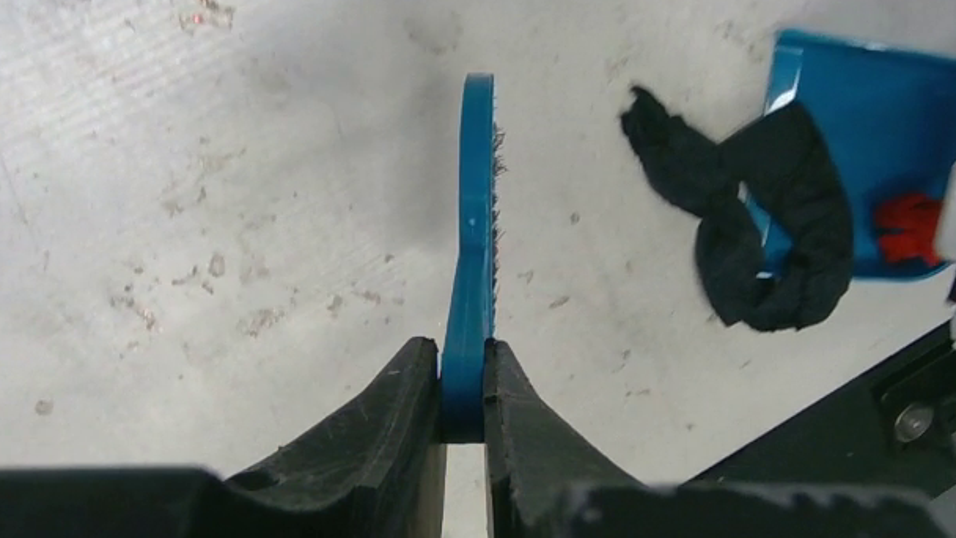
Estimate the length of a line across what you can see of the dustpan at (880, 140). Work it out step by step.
Real size ≈ 12.1 cm
Edges: (856, 278), (897, 49)
Size in the image = √((897 - 856)² + (278 - 49)²) = 233 px
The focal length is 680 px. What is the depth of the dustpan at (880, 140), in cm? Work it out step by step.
Depth = focal length × real size / size in the image = 680 × 12.1 / 233 = 35.3 cm
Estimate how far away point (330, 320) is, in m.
0.32
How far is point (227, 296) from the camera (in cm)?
30.7
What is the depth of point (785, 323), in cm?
37.7
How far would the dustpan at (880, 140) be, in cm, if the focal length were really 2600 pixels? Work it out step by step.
Depth = focal length × real size / size in the image = 2600 × 12.1 / 233 = 135.0 cm
